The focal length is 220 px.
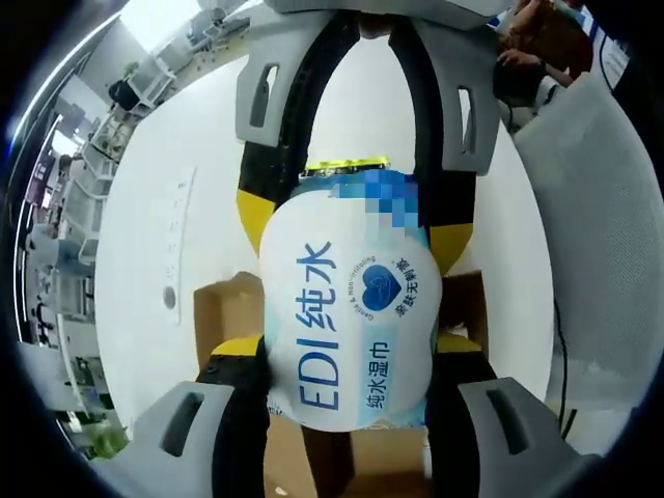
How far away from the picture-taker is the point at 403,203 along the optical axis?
0.278 ft

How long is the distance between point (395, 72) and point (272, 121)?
0.390 m

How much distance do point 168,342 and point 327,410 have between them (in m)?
0.376

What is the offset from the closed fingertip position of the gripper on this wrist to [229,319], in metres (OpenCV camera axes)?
(-0.132, 0.043, 0.107)

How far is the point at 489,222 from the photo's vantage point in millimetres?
233

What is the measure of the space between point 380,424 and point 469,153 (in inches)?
4.76

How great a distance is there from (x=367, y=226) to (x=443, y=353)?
2.48 inches

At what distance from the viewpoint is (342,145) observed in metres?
0.292

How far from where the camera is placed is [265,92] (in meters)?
0.070

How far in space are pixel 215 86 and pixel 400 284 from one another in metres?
0.678

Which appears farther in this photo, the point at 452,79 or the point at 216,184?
the point at 216,184

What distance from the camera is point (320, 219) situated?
8.5cm

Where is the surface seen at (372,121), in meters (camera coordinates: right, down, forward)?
(0.048, -0.179, 0.294)

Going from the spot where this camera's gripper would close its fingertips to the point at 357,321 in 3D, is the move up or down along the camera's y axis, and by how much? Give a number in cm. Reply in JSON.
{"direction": "up", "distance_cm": 2.1}

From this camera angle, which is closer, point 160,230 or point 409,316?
point 409,316

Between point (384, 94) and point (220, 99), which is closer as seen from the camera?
point (384, 94)

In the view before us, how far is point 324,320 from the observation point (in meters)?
0.080

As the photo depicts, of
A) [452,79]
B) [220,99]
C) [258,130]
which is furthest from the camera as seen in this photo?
[220,99]

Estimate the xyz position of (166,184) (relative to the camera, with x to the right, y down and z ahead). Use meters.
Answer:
(-0.382, -0.126, 0.358)

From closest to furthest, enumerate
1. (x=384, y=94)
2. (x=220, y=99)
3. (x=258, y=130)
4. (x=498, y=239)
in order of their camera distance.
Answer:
(x=258, y=130) → (x=498, y=239) → (x=384, y=94) → (x=220, y=99)

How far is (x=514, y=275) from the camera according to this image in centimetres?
21.2

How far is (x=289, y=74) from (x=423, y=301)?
99mm

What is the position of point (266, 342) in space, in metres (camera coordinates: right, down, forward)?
(-0.034, 0.046, 0.089)

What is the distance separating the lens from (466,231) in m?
0.083

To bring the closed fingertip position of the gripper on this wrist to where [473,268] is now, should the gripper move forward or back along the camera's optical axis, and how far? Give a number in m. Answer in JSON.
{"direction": "forward", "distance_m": 0.101}

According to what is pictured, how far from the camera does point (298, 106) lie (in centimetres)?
7.2

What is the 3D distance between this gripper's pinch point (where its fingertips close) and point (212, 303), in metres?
0.203
